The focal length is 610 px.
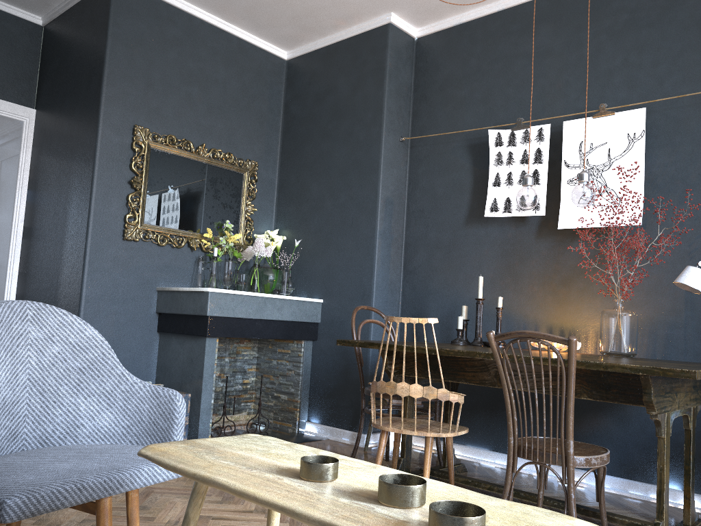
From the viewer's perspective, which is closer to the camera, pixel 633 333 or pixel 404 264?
pixel 633 333

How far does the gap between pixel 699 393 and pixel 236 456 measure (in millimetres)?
2348

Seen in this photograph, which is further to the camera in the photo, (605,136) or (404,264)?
(404,264)

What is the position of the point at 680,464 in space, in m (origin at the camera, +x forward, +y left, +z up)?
(3.06, -1.66, -0.97)

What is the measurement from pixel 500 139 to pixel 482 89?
0.46 meters

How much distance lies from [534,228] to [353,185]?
133cm

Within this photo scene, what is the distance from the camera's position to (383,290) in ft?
13.8

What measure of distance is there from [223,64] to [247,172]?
825 mm

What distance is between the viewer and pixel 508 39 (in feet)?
13.1

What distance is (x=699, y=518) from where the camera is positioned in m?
2.85

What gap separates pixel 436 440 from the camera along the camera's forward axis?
11.1 ft

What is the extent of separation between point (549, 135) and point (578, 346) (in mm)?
1281

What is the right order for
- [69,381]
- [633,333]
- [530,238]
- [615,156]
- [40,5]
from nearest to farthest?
[69,381]
[633,333]
[615,156]
[530,238]
[40,5]

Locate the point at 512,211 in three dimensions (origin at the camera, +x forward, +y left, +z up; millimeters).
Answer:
(3730, -995, 377)

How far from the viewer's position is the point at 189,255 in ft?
14.2

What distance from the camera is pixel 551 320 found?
3.59 meters

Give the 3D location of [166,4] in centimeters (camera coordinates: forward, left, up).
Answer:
(422, 128, 186)

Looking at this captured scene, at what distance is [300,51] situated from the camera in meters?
4.90

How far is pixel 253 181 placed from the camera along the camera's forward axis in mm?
4720

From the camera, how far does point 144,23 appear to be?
4.10 m

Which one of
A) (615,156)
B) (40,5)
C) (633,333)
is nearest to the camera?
(633,333)

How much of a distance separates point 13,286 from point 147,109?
1.69m
